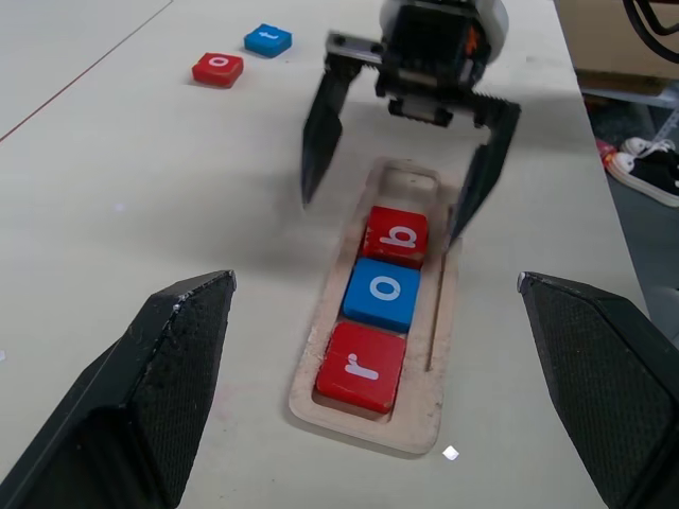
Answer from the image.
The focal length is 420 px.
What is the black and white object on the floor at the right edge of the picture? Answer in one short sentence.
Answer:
It is a shoe.
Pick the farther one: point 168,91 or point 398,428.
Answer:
Point 168,91 is farther.
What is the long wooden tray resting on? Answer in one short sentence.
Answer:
The tray is on a white table.
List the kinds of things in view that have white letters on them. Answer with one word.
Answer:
Blocks
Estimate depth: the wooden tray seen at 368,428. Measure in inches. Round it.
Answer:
I'd estimate 6 inches.
